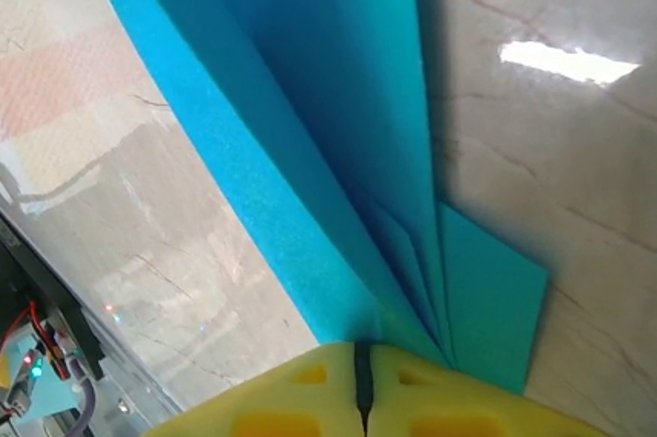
The Euclidean distance from the gripper fingertips to the paper plane at (275, 11) is 2.3 inches.
